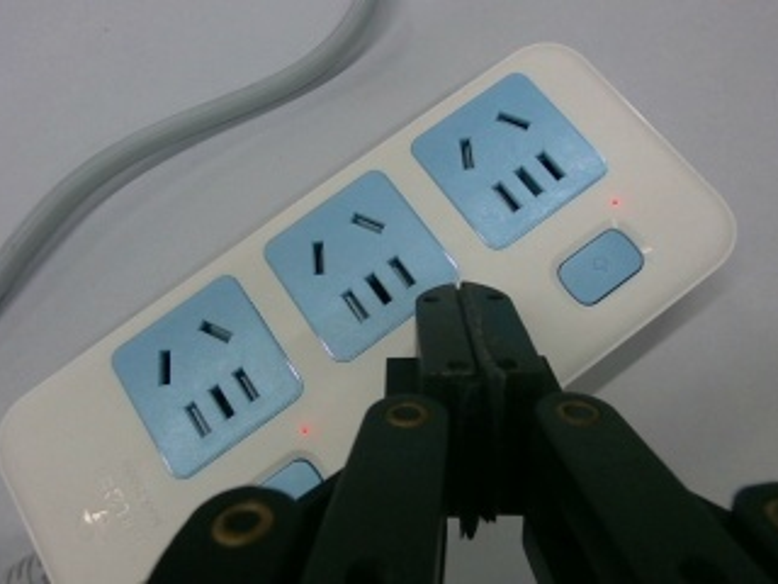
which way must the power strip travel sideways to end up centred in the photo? left
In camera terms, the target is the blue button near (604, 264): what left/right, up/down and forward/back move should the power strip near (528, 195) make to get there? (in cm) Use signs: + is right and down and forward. (1.5, 1.6, -0.5)
